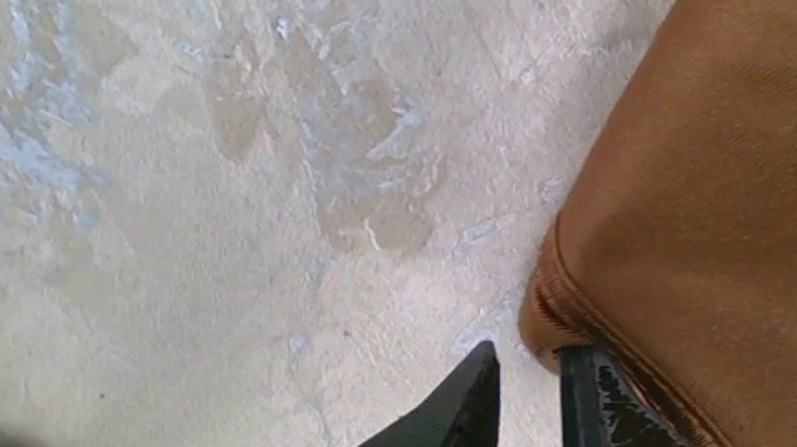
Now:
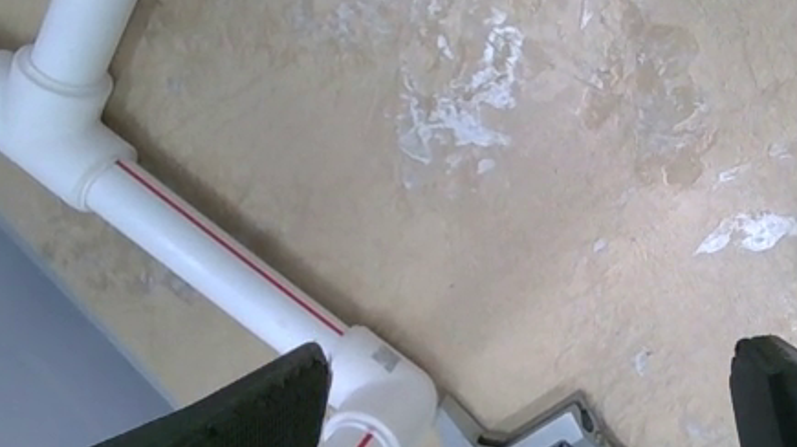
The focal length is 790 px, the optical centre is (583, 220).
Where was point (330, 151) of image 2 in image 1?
out of view
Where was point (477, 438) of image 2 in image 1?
out of view
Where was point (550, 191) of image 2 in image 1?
[197, 260]
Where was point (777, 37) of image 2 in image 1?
out of view
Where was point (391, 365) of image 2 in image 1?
out of view
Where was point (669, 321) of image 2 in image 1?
out of view
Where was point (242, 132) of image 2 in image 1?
out of view
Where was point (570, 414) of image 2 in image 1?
out of view
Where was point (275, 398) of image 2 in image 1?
on the gripper
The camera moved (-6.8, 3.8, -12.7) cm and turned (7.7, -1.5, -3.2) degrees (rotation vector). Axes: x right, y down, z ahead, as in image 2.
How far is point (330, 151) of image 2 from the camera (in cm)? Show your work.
In image 1: out of view, so can't triangulate
Estimated depth ~ 31.4 cm
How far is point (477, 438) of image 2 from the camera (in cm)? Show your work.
In image 1: out of view, so can't triangulate
Estimated depth ~ 33.9 cm
